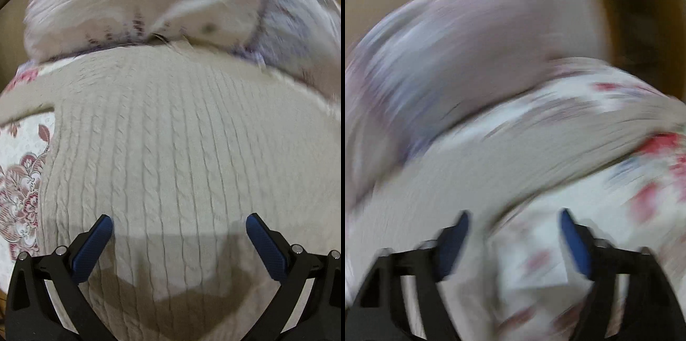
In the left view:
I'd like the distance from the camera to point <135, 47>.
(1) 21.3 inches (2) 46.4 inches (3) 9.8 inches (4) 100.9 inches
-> (3)
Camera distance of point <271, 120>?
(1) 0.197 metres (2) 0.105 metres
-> (1)
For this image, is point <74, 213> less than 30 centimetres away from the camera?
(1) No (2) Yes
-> (2)
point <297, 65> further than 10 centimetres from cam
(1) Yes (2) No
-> (1)
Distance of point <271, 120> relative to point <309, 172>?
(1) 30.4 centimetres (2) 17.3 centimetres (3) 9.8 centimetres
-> (3)
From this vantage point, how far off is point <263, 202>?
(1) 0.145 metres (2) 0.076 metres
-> (1)
